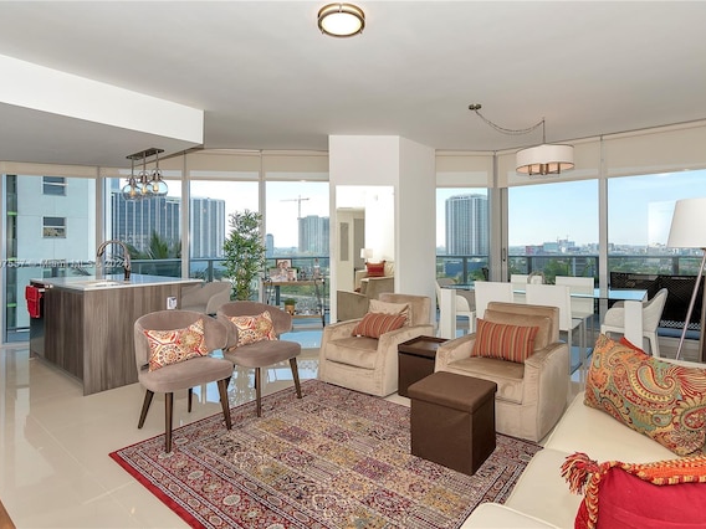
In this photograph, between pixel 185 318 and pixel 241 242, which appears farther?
pixel 241 242

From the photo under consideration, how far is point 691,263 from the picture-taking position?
5.11 meters

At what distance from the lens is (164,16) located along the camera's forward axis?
108 inches

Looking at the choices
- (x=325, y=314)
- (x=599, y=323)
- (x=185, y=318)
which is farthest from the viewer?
(x=325, y=314)

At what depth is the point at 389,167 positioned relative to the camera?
5.61 metres

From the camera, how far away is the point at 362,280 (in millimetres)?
5620

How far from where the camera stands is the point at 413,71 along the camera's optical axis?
355 cm

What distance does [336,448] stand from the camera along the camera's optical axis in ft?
8.96

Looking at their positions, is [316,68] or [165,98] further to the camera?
[165,98]

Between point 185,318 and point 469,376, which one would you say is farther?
point 185,318

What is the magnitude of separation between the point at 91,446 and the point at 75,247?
4274mm

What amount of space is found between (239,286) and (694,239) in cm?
508

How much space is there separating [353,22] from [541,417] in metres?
2.80

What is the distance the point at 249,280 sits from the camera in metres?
6.04

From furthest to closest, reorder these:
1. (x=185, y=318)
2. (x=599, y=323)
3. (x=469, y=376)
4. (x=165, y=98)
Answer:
(x=599, y=323)
(x=165, y=98)
(x=185, y=318)
(x=469, y=376)

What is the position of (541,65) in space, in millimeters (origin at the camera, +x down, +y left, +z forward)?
(-1636, -1546, 3413)

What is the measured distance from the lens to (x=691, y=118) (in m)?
4.81

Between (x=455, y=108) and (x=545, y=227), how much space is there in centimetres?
278

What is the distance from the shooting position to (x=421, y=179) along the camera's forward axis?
607 centimetres

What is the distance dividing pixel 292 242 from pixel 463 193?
9.31ft

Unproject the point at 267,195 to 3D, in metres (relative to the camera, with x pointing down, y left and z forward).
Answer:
(-1.08, 1.32, 6.65)

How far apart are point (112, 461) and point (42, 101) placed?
2.92 m

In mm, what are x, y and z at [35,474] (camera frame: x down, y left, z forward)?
(1222, 1839, 2514)
